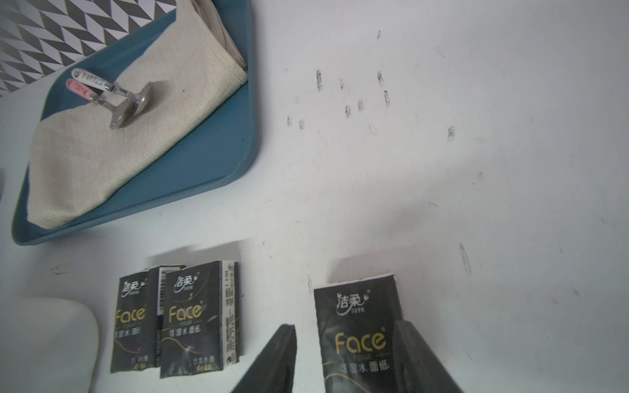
Horizontal centring check: should the small black tissue packet at x=200, y=330 move left or right, with the camera held still?

Right

Right or left — which way should the gripper go to line up with the blue tray at x=213, y=156?

Left

quick one: in the image, would the blue tray at x=213, y=156 go down or up to get to the small black tissue packet at x=200, y=330?

Down

